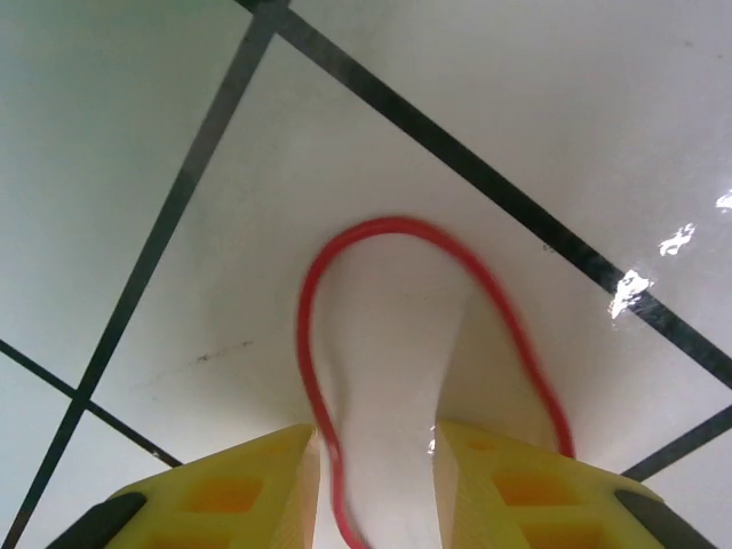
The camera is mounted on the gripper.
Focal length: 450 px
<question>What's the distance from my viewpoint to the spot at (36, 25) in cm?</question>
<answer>7.5</answer>
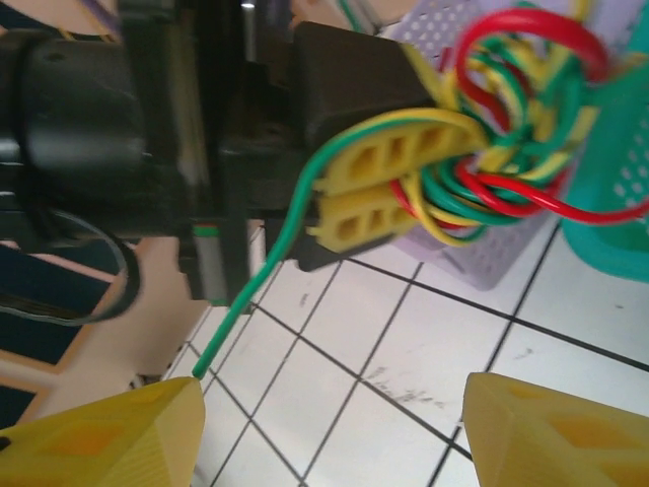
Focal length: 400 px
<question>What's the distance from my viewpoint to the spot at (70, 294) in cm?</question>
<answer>55.7</answer>
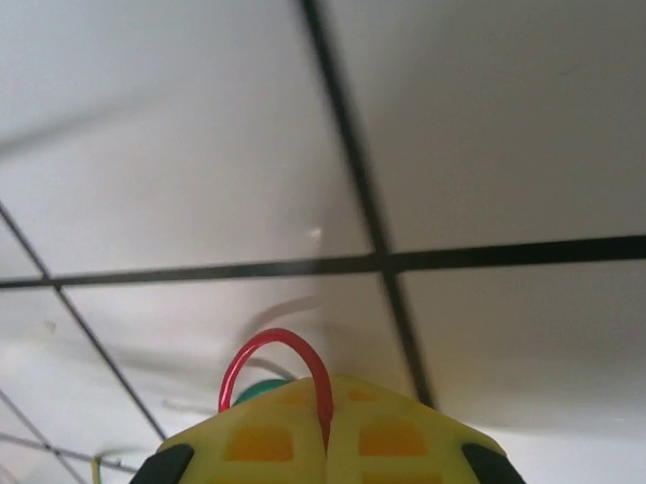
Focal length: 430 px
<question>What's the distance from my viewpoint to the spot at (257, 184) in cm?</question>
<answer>7.4</answer>
